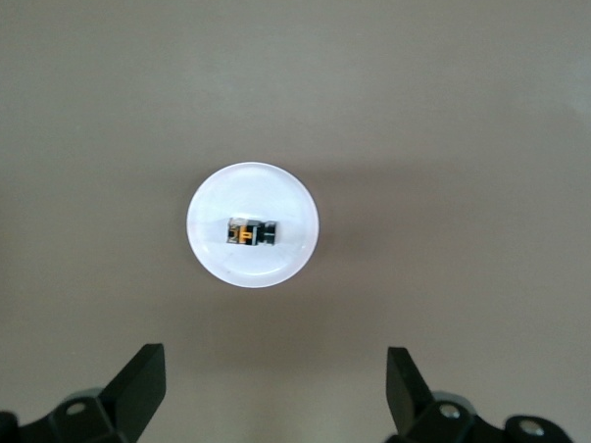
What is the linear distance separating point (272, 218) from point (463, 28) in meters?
0.365

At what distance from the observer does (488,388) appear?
0.637m

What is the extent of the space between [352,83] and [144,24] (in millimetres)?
281

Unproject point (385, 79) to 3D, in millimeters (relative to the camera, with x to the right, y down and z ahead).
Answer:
(123, -193, 512)

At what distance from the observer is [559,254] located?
582 mm

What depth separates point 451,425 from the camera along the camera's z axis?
9.8 cm

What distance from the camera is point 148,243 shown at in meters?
0.560

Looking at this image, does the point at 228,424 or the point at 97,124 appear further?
the point at 228,424

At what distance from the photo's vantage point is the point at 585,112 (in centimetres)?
52.9

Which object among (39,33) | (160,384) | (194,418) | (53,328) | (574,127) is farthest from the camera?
(194,418)

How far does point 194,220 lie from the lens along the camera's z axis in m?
0.541

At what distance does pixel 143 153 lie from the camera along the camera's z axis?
52.7cm

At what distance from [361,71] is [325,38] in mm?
63

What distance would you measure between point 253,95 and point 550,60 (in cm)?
41.4

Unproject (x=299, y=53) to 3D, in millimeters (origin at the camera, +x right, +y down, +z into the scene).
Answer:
(5, -224, 500)

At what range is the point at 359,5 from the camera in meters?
0.488

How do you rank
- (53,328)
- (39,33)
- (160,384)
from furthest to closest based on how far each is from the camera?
(53,328) → (39,33) → (160,384)

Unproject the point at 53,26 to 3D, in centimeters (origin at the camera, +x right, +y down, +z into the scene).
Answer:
(-30.9, -24.9, 48.5)

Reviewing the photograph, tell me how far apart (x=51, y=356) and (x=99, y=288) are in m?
0.143

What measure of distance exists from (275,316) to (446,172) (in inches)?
13.25

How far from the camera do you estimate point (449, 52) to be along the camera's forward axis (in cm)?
50.5

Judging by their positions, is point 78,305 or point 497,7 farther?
point 78,305

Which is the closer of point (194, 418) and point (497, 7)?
point (497, 7)
